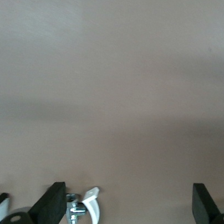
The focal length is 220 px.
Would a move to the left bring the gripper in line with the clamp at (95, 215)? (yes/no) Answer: yes
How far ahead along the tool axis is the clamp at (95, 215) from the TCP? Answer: 0.212 meters
